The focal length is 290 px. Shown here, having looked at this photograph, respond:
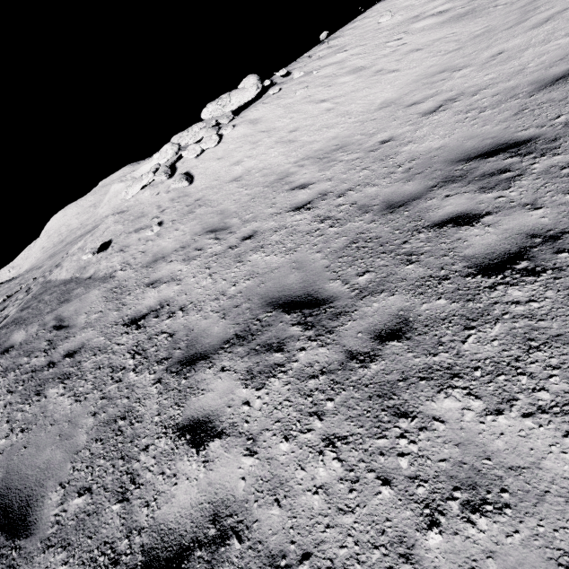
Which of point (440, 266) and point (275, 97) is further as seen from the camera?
point (275, 97)

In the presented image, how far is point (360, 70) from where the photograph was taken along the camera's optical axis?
11.4 m

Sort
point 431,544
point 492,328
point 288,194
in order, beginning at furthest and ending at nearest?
1. point 288,194
2. point 492,328
3. point 431,544

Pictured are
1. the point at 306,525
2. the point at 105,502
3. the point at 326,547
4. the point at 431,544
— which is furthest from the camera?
the point at 105,502

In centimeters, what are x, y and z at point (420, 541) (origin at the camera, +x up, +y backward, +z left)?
(-157, -175, -83)

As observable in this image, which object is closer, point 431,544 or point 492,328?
point 431,544

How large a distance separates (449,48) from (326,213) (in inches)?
351

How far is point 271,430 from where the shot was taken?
2736 millimetres

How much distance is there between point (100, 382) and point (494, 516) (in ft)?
16.8

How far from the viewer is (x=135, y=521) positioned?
8.81 feet

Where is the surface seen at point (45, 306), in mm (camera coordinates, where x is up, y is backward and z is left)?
(-616, -8073, 6732)

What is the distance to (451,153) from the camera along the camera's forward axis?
5.32 meters

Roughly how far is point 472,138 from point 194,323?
6.05m

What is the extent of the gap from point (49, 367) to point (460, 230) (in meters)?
7.25

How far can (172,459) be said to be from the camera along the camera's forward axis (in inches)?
118

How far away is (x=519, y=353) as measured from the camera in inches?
88.8

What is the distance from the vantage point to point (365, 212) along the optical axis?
513 centimetres

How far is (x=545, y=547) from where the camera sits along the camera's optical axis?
153 cm

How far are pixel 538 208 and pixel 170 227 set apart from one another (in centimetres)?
830

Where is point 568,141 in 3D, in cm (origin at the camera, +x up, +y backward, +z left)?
(198, -399, -393)

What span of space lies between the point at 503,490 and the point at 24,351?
8.21 m

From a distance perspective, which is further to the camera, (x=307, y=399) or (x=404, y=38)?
(x=404, y=38)

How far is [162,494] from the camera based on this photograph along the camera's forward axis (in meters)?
2.76
